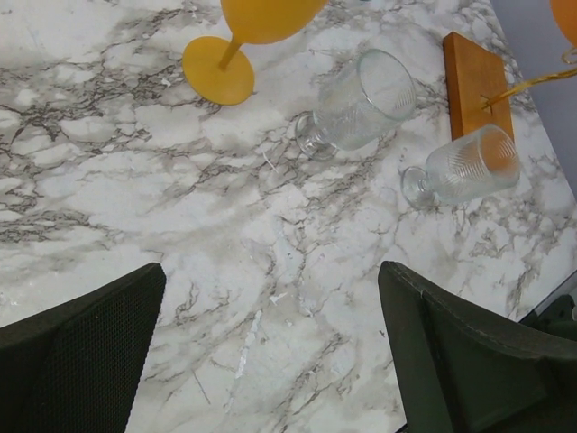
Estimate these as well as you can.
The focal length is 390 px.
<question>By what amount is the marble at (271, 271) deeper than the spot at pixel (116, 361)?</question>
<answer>Approximately 26.0 centimeters.</answer>
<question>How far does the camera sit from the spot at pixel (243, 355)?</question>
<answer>Approximately 33.5 centimeters.</answer>
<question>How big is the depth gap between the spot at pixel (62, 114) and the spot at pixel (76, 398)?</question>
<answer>Approximately 22.3 centimeters.</answer>
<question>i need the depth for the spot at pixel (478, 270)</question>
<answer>Approximately 51.1 centimeters.</answer>
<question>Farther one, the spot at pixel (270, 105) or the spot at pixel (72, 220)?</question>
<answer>The spot at pixel (270, 105).</answer>
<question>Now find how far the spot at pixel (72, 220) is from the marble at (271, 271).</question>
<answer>Approximately 17.2 centimeters.</answer>
